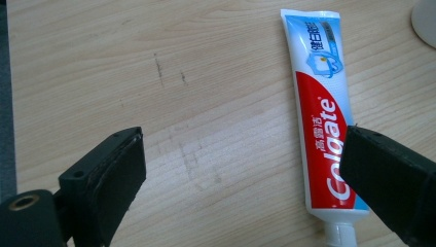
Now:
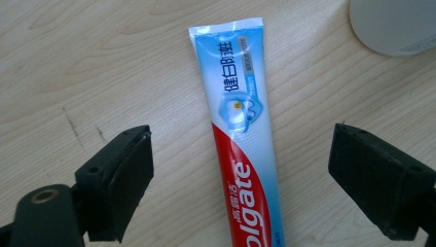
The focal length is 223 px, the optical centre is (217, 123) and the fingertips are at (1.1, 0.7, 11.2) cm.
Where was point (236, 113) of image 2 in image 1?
[322, 64]
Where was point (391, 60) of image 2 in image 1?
out of view
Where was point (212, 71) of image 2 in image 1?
[300, 36]
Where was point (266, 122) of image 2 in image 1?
[345, 78]
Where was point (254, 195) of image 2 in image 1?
[339, 126]
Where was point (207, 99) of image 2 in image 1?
[293, 55]
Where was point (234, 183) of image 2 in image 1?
[320, 116]
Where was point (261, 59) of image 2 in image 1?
[340, 37]
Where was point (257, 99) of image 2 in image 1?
[338, 59]
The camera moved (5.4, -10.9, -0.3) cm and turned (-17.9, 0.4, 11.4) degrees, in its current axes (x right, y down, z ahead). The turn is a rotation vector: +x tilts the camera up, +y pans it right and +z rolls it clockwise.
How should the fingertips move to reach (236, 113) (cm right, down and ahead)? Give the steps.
Match in image 1: (322, 64)
Lens distortion: small
Corrected for the turn = (322, 64) rotated by (17.9, -0.4, -11.4) degrees = (314, -44)
Shift in y = -44 - 113 = -157 px
Pixels from centre = -44 - 123 = -167 px
Depth = (focal length * move down - pixels from centre * move ahead) / shift = (223 * (-10.9) - (-167) * (-0.3)) / (-157) = (-2430.7 - 50.1) / (-157) = -2480.8 / (-157) = 15.8 cm
Right of the camera = (x - centre x) * depth / focal length = (236 - 217) * 15.8 / 223 = 1.3 cm
Down from the camera = (y - centre y) * depth / focal length = (113 - 123) * 15.8 / 223 = -0.7 cm
Offset = (right, down, depth) - fingertips = (1.3, -0.7, 15.8) - (1.1, 0.7, 11.2) = (0.2, -1.4, 4.6) cm
Is that point where the fingertips would close? no
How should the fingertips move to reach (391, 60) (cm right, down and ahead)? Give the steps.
Match in image 1: out of view, so can't triangulate
Depth by eye ~ 17.1 cm
Right of the camera ~ 13.5 cm
Down from the camera ~ -4.9 cm
Offset = (right, down, depth) - fingertips = (13.5, -4.9, 17.1) - (1.1, 0.7, 11.2) = (12.4, -5.6, 5.9) cm
Is that point where the fingertips would close? no
